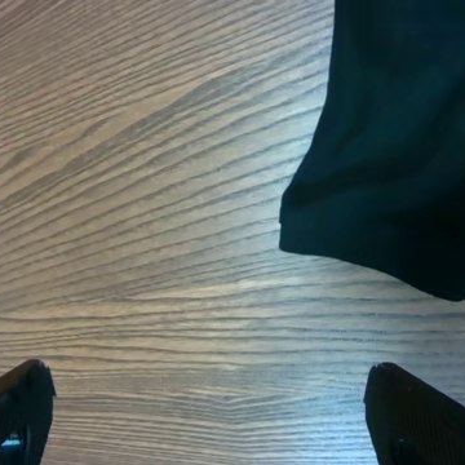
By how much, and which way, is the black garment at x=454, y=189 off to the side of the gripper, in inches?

4.5 in to the right, more or less.

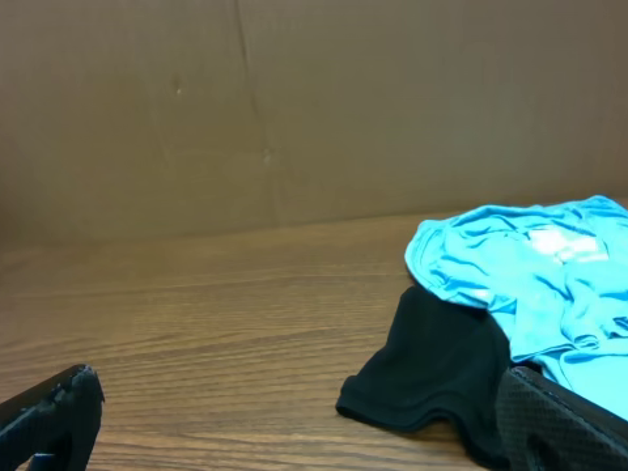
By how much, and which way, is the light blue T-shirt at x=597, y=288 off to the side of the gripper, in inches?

9.8 in to the right, more or less.

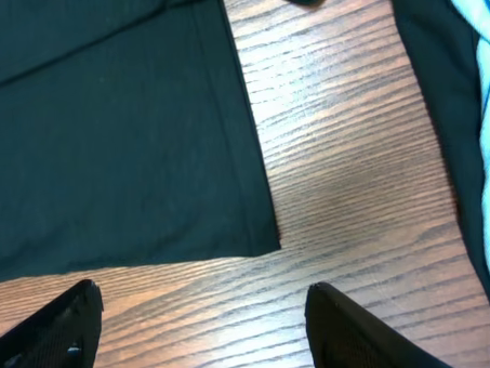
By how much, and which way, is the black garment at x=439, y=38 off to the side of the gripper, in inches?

5.0 in to the right, more or less.

